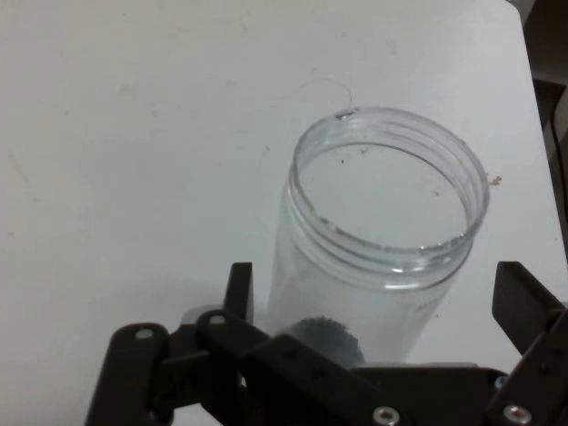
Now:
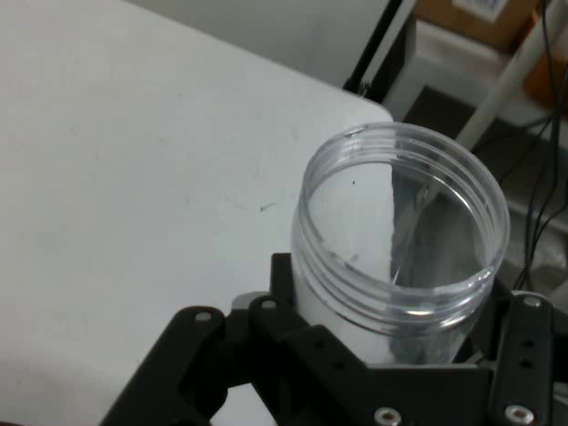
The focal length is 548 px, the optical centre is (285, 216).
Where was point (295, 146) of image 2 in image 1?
[394, 61]
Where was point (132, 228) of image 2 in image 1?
[203, 190]
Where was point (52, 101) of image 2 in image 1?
[97, 60]
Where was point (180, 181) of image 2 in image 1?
[255, 126]
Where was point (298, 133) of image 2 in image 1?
[395, 44]
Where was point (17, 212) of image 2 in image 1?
[67, 190]
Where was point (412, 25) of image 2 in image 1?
out of view
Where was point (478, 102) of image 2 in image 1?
out of view
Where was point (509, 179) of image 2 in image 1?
out of view
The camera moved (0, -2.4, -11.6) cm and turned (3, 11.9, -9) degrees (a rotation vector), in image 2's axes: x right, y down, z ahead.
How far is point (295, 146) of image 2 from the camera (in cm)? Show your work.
In image 1: (394, 61)
Lens distortion: small
With the camera's turn undone = (394, 61) rotated by (-3, -11.9, 9) degrees = (298, 104)
Shift in y = 104 - 146 = -42 px
Pixels from centre = 104 - 216 = -112 px
Depth = (focal length * move down - pixels from centre * move ahead) / shift = (548 * (-2.4) - (-112) * (-11.6)) / (-42) = (-1315.2 - 1299.2) / (-42) = -2614.4 / (-42) = 62.2 cm
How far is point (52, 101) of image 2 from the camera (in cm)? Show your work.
In image 1: (97, 60)
Lens distortion: small
With the camera's turn undone = (97, 60) rotated by (-3, -11.9, 9) degrees = (-9, 39)
Shift in y = 39 - 101 = -62 px
Pixels from centre = 39 - 216 = -177 px
Depth = (focal length * move down - pixels from centre * move ahead) / shift = (548 * (-2.4) - (-177) * (-11.6)) / (-62) = (-1315.2 - 2053.2) / (-62) = -3368.4 / (-62) = 54.3 cm
